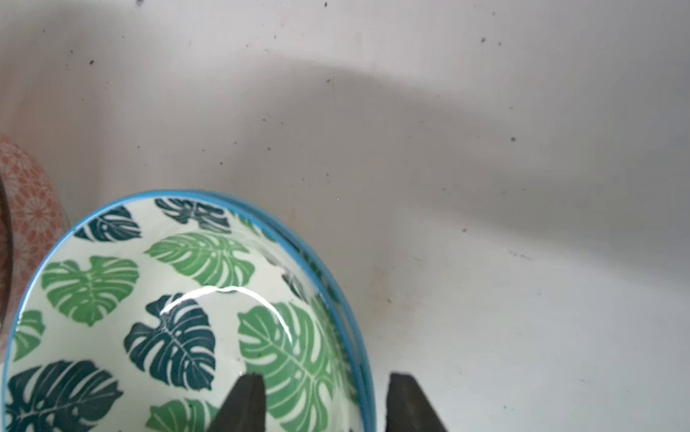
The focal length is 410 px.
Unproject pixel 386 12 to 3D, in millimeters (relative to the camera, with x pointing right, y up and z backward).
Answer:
(17, 81, -168)

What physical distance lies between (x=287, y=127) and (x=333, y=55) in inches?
1.41

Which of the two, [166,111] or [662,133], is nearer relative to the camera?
[662,133]

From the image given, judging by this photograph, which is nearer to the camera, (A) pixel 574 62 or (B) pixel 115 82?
(A) pixel 574 62

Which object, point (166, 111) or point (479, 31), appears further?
point (166, 111)

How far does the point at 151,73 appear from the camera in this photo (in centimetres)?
19.3

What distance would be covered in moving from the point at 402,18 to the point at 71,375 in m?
0.179

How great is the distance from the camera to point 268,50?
17.9 centimetres

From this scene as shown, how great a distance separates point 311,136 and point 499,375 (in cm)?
11.3

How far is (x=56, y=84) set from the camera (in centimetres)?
20.6

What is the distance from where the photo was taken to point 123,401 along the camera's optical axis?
164 millimetres

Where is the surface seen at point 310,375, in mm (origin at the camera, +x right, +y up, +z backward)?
(-13, -53, -157)

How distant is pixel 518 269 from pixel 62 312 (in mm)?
165

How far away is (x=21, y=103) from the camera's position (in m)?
0.211

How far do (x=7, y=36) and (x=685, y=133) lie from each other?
32.3 centimetres

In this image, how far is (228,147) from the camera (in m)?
0.186

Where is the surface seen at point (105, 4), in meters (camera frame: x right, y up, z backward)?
(-0.125, 0.103, -0.197)

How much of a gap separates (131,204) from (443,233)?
11.4cm

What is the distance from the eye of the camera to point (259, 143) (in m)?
0.183

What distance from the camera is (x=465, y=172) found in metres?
0.166

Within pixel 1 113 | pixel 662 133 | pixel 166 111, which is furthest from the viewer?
pixel 1 113

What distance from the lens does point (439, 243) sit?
17.0 cm

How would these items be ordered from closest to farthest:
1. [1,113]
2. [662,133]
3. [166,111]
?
[662,133]
[166,111]
[1,113]
